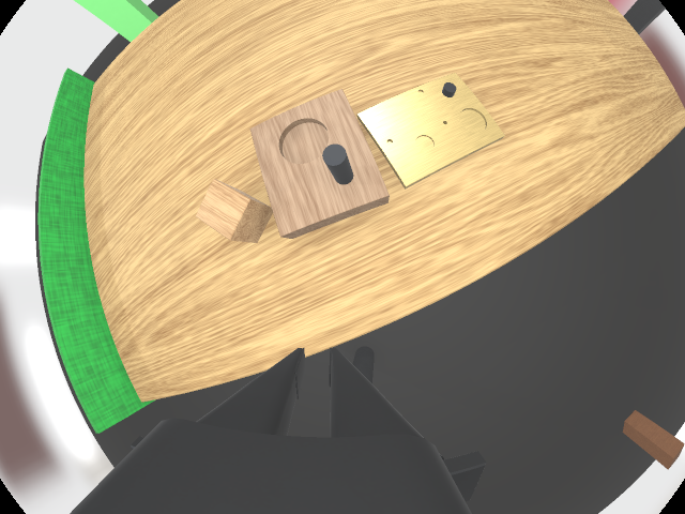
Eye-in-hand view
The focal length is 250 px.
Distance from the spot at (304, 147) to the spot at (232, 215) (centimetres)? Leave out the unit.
10.5
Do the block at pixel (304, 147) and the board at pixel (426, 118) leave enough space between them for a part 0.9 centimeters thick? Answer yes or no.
no
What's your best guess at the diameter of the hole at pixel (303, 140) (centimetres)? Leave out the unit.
5.5
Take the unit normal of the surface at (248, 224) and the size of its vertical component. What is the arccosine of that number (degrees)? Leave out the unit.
90
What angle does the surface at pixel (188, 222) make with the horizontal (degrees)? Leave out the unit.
0
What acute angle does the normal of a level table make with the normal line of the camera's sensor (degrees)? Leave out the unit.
8
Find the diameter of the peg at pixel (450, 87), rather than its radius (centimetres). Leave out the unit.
1.6
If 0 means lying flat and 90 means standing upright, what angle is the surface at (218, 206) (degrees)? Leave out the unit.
0
